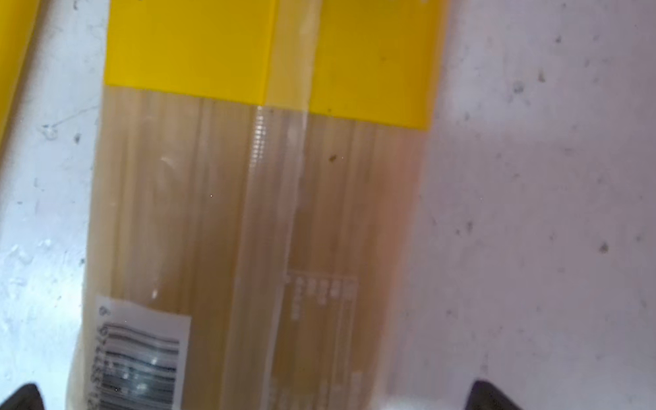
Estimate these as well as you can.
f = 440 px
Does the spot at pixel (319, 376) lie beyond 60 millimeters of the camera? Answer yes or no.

yes

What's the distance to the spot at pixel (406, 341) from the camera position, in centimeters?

13 centimeters

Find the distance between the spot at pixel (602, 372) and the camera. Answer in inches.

5 inches

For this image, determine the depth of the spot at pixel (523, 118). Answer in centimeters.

13 centimeters

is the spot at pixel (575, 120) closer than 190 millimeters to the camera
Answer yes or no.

yes

